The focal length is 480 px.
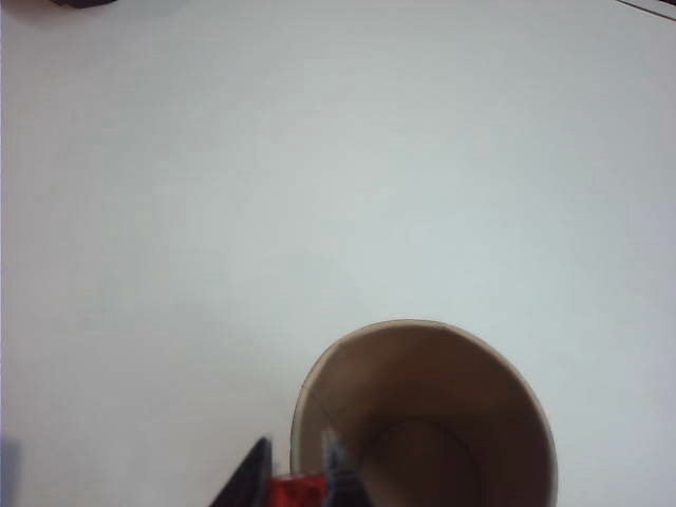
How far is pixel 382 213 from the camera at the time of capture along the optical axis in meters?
0.29

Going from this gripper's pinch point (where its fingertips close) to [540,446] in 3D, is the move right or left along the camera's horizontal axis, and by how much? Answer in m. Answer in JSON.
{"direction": "right", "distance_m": 0.065}

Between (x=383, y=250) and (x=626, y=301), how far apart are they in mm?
128

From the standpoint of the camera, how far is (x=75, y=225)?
324 mm

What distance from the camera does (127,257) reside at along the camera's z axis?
0.30m

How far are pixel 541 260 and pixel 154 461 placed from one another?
22.5cm

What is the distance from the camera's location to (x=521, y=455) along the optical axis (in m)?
0.15

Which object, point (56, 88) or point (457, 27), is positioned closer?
point (457, 27)

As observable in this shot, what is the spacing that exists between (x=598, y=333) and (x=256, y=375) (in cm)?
17.4

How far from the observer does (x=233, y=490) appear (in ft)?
0.26

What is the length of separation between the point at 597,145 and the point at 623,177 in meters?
0.03

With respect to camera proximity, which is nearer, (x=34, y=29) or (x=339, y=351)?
(x=339, y=351)

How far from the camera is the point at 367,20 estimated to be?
40.0cm

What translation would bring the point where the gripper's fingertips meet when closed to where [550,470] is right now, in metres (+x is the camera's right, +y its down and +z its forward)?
(0.064, 0.021, 0.034)

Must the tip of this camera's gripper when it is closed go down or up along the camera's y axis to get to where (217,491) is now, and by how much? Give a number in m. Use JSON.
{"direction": "down", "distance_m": 0.074}

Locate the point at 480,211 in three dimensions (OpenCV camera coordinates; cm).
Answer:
(8.1, -2.4, 28.6)

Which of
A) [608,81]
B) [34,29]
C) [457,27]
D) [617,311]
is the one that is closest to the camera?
[617,311]

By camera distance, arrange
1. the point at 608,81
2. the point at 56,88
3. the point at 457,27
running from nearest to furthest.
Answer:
1. the point at 608,81
2. the point at 457,27
3. the point at 56,88

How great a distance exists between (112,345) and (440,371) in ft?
0.63

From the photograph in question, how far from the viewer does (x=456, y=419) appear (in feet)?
0.65

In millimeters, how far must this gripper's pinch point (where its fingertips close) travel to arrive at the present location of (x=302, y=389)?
54

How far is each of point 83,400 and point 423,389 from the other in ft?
0.60

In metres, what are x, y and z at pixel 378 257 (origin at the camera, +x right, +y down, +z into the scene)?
(0.020, 0.003, 0.279)

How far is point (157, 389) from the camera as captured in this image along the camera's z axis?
0.836ft

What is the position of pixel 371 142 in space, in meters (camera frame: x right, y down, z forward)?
(0.019, -0.075, 0.328)

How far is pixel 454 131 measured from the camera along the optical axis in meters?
0.32

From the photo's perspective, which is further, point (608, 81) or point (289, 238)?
point (608, 81)
